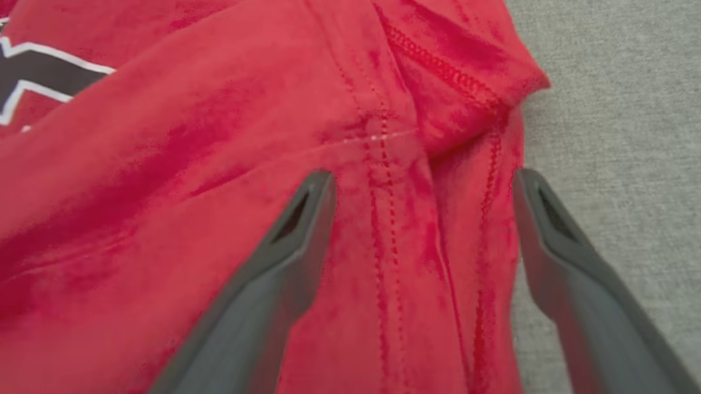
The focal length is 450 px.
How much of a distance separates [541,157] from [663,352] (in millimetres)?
77

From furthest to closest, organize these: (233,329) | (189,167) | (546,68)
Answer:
(546,68) > (189,167) > (233,329)

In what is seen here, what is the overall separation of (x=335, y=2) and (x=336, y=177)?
0.064 metres

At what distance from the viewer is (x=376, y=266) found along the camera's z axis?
0.108 meters

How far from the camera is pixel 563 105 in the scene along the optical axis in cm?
13.7

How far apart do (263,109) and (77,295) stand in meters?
0.065

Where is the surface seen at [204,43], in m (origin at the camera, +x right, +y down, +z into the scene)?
(-0.045, -0.048, 0.140)

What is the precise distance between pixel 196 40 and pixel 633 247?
139mm

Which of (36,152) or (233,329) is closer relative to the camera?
(233,329)

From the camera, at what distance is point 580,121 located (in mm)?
133

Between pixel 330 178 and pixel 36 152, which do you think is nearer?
pixel 330 178

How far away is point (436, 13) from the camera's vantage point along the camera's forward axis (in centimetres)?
13.7

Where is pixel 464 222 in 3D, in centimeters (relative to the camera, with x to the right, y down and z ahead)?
(3.1, 0.7, 11.8)

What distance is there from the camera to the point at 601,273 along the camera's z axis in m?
0.073

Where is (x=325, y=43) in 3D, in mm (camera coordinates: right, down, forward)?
(-8, -47, 134)

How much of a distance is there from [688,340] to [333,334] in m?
0.080

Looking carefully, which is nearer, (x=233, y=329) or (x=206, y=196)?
(x=233, y=329)

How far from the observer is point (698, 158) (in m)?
0.117

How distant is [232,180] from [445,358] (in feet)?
0.225

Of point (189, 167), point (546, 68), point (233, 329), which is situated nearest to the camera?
point (233, 329)

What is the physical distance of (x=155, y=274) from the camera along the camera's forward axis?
4.58 inches

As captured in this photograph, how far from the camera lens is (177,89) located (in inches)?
5.11

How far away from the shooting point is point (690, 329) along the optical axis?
0.316 feet
